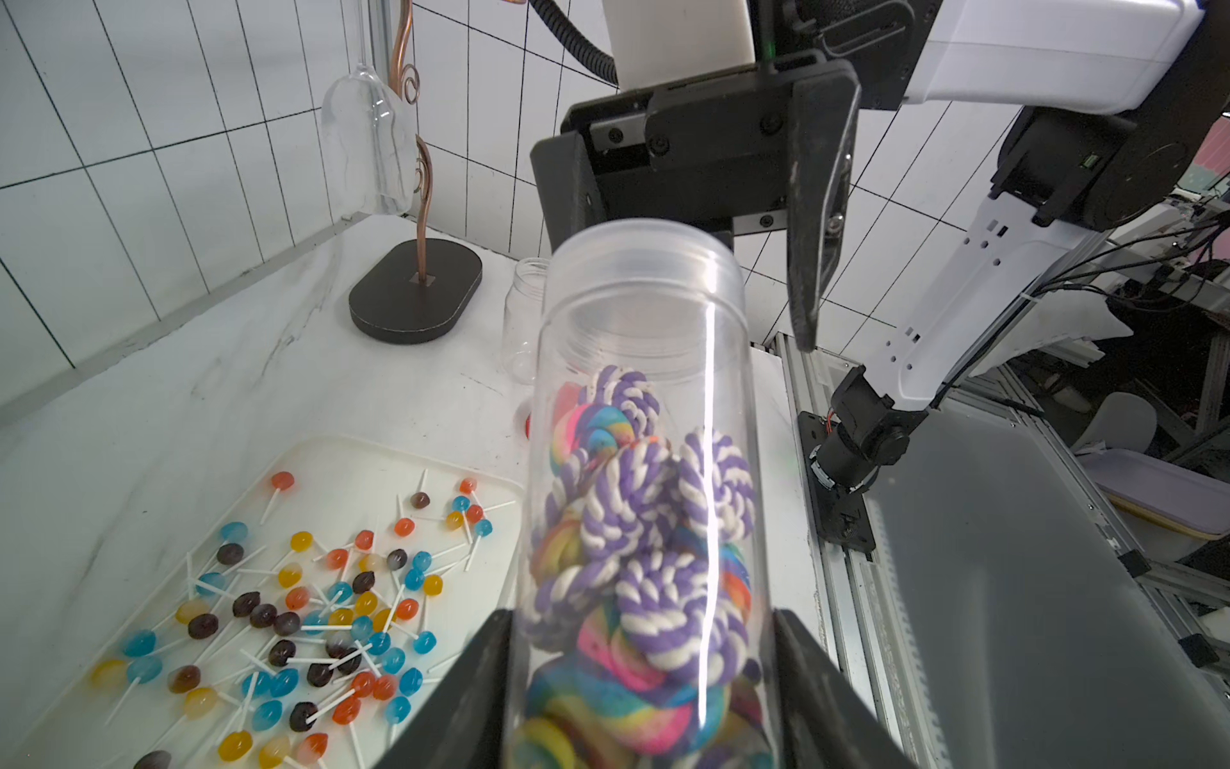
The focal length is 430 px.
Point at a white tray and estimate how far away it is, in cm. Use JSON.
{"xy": [352, 476], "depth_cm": 37.5}
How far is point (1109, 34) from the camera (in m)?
0.243
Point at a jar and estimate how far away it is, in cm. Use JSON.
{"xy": [642, 636], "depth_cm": 6.3}
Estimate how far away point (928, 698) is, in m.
0.398
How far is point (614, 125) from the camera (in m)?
0.153
